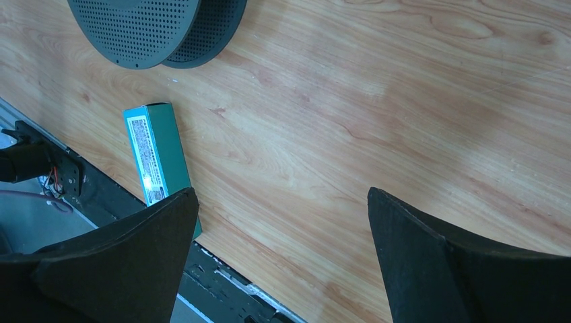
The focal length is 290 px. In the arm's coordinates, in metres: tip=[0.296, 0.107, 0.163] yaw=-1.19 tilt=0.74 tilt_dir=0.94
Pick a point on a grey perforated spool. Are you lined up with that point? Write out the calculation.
Grey perforated spool: at (135, 29)
Where the gripper would land if it went straight down: (345, 140)
Error right in the picture ~ -0.191 m
Error up in the picture ~ 0.106 m
Picture right, in the arm's axes = (cos(yaw), sin(yaw)) = (cos(-1.19), sin(-1.19)) = (0.372, -0.928)
Picture up, in the arm's axes = (-sin(yaw), cos(yaw)) = (0.928, 0.372)
Move = error right * picture right + error up * picture up = -0.191 * (0.372, -0.928) + 0.106 * (0.928, 0.372) = (0.027, 0.217) m
Target = tip + move = (0.296, 0.107) + (0.027, 0.217) = (0.323, 0.324) m
Distance to move = sqrt(0.027**2 + 0.217**2) = 0.219 m
Lined up (within 0.02 m)? 0.219 >= 0.02, so no
